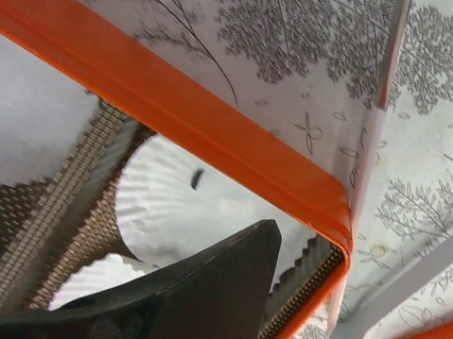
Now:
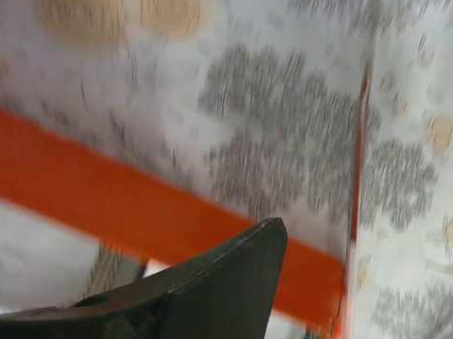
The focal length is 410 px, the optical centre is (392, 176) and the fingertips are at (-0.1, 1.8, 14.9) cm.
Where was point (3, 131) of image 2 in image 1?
out of view
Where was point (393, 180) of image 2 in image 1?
[425, 54]
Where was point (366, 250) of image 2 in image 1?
[383, 134]
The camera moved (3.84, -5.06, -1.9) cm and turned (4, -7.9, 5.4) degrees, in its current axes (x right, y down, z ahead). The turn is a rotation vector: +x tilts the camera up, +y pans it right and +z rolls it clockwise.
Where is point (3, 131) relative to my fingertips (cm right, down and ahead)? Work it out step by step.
In image 1: out of view, so can't triangulate
Depth ≈ 18.6 cm
Right of the camera ≈ -17.9 cm
Down from the camera ≈ -2.1 cm
Offset = (right, down, depth) - fingertips = (-17.9, -2.1, 18.6) - (-0.1, 1.8, 14.9) = (-17.8, -3.9, 3.7) cm
Between the fingers? no
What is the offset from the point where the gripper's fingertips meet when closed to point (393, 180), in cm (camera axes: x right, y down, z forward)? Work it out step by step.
In image 1: (425, 54)
Lens distortion: small
Without the rotation = (425, 54) rotated by (-4, 7.9, -5.4) degrees = (471, 77)
Disparity in y = 77 - 180 = -103 px
Pixels from centre = 77 - 176 = -99 px
Depth = (focal length × move down - pixels from centre × move ahead) / disparity = (410 × (-5.06) - (-99) × (-1.9)) / (-103) = (-2074.6 - 188.1) / (-103) = -2262.7 / (-103) = 22.0 cm
Right of the camera = (x - centre x) × depth / focal length = (393 - 392) × 22.0 / 410 = 0.1 cm
Down from the camera = (y - centre y) × depth / focal length = (180 - 176) × 22.0 / 410 = 0.2 cm
Offset = (right, down, depth) - fingertips = (0.1, 0.2, 22.0) - (-0.1, 1.8, 14.9) = (0.2, -1.6, 7.1) cm
Between the fingers? no
